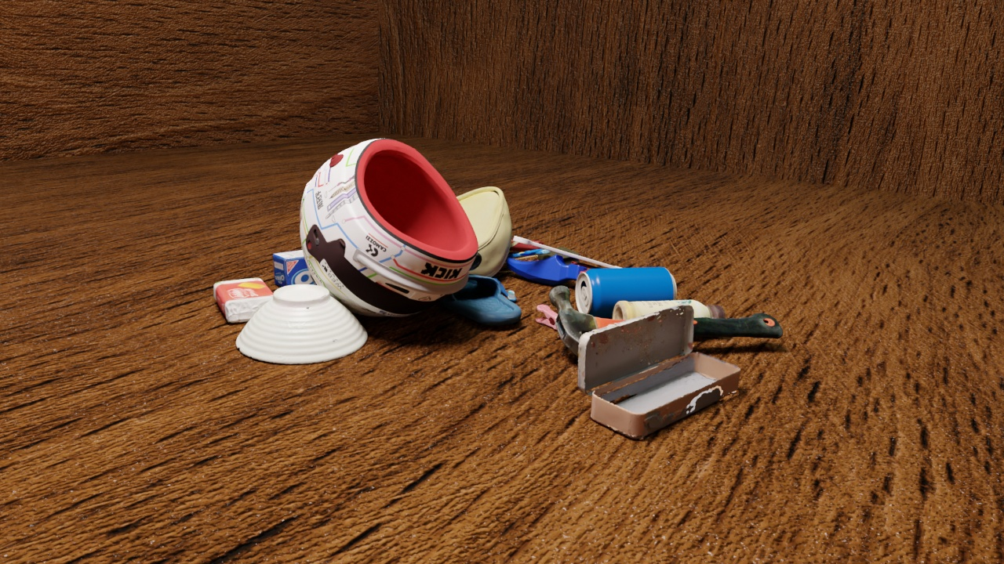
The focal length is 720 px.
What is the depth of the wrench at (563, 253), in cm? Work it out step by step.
Edge pixels: (511, 242), (621, 267)
Real size across the line of sight: about 20.5 cm
Size in the image = sqrt((621 - 511)^2 + (267 - 242)^2) = 113 px
Depth = focal length * real size / size in the image = 720 * 20.5 / 113 = 130.6 cm
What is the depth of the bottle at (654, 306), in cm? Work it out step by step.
Edge pixels: (612, 311), (723, 309)
Real size across the line of sight: about 16.6 cm
Size in the image = sqrt((723 - 612)^2 + (311 - 309)^2) = 111 px
Depth = focal length * real size / size in the image = 720 * 16.6 / 111 = 107.7 cm
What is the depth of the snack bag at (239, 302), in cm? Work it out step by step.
Edge pixels: (213, 294), (272, 294)
Real size across the line of sight: about 9.1 cm
Size in the image = 272 - 213 = 59 px
Depth = focal length * real size / size in the image = 720 * 9.1 / 59 = 111.1 cm
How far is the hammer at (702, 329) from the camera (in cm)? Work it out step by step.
Edge pixels: (550, 303), (782, 334)
Real size across the line of sight: about 32.5 cm
Size in the image = sqrt((782 - 550)^2 + (334 - 303)^2) = 234 px
Depth = focal length * real size / size in the image = 720 * 32.5 / 234 = 100.0 cm
